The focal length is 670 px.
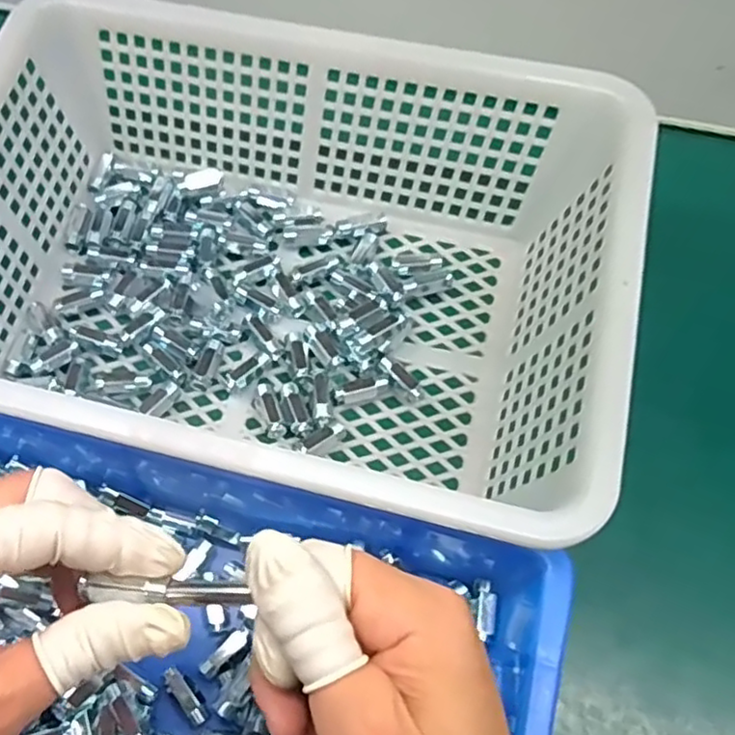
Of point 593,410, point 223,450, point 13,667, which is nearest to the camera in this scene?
point 13,667

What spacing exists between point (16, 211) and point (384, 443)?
22.7 cm

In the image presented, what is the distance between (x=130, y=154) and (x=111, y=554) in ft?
0.989

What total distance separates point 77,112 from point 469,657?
0.354 m

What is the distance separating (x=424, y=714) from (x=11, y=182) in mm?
321

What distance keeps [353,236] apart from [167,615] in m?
0.269

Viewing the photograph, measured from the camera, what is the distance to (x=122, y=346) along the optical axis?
353mm

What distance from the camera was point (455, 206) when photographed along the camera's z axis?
1.339 feet

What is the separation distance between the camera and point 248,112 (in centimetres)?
38.4

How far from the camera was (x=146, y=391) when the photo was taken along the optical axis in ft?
1.122

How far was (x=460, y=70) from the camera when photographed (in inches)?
14.29

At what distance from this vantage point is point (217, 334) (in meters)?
0.360

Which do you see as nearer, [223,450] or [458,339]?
[223,450]

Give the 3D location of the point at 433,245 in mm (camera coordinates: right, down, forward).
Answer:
(33, -66, 411)

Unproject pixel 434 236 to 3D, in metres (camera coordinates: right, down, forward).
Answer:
(0.034, -0.072, 0.413)

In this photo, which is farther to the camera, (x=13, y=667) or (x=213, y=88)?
(x=213, y=88)

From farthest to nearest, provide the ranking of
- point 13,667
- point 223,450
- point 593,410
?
point 593,410, point 223,450, point 13,667

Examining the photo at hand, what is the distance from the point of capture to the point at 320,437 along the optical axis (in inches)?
13.16

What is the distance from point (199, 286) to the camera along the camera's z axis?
1.209 feet

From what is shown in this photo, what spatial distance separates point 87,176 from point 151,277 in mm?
85

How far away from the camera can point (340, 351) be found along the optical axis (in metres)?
0.363

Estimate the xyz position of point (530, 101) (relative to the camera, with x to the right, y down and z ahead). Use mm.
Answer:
(73, -124, 366)

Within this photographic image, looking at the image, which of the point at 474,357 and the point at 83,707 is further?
the point at 474,357
